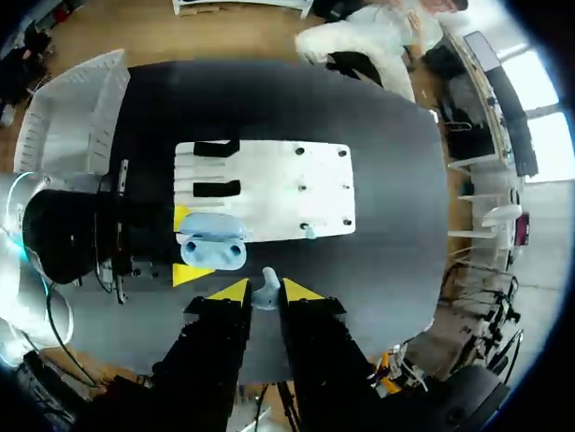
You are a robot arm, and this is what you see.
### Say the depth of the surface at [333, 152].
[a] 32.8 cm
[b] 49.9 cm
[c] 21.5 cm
a

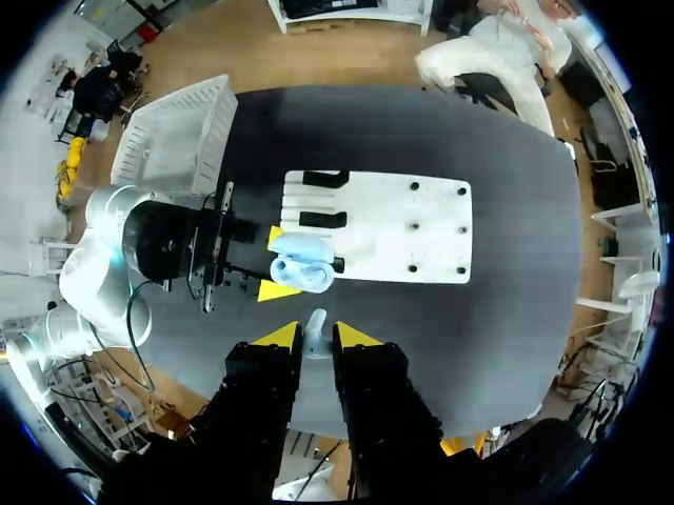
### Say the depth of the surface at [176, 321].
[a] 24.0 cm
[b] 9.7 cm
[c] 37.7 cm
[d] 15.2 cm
c

